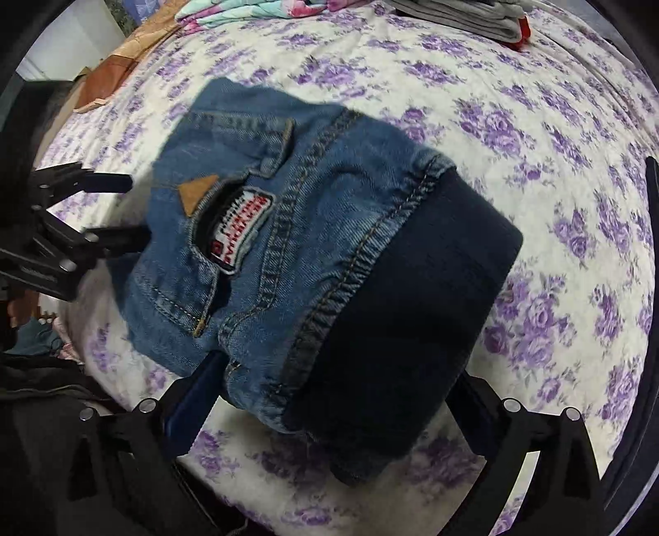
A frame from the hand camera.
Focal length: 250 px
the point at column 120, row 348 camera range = 152mm.
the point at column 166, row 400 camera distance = 65mm.
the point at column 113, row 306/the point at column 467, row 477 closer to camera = The point at column 467, row 477.
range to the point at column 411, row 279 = 79mm.
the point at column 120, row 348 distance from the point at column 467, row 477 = 268mm.
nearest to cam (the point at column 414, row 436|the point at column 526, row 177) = The point at column 414, row 436.
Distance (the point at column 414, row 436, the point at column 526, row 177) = 190mm.
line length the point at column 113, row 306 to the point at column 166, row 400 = 170mm.
